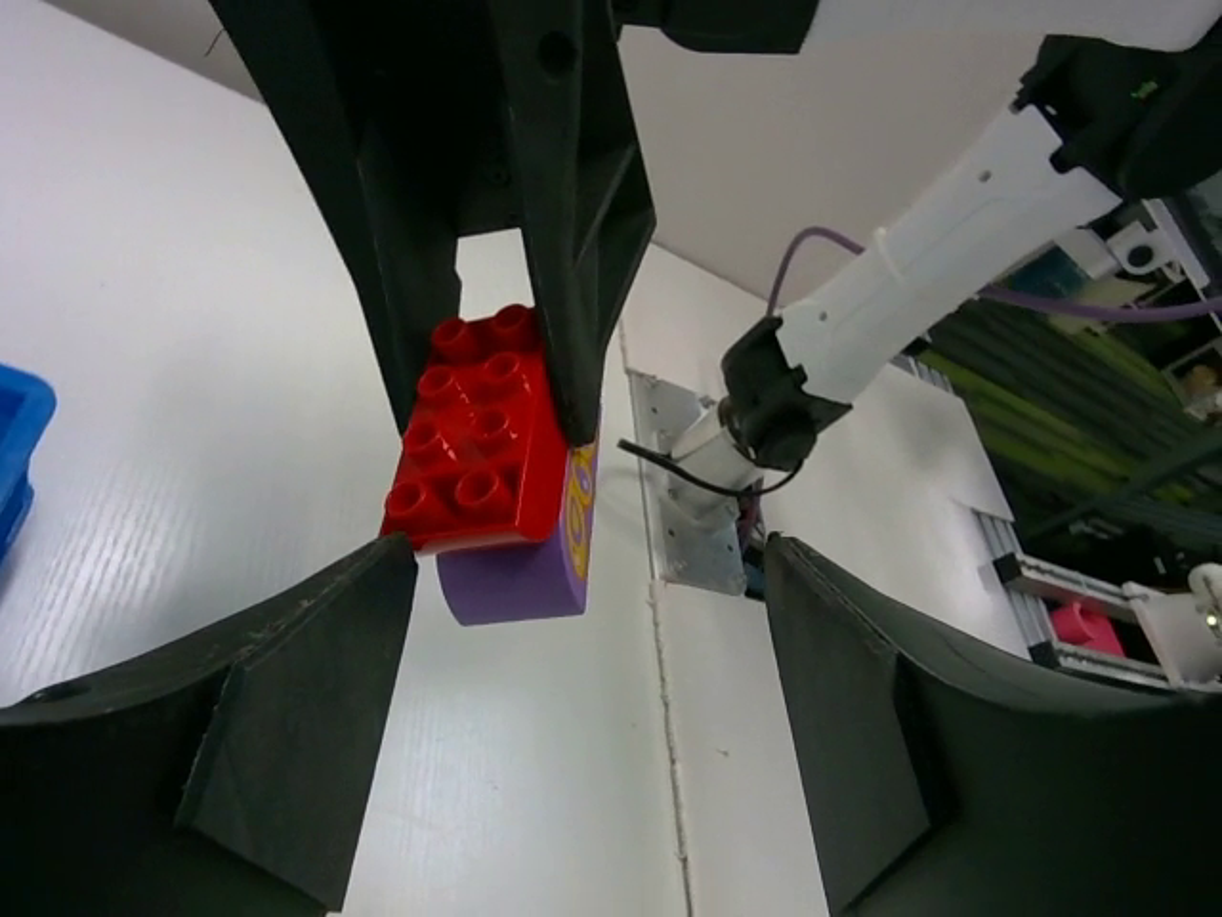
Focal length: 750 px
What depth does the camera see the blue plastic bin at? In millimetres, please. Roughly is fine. about 294 millimeters
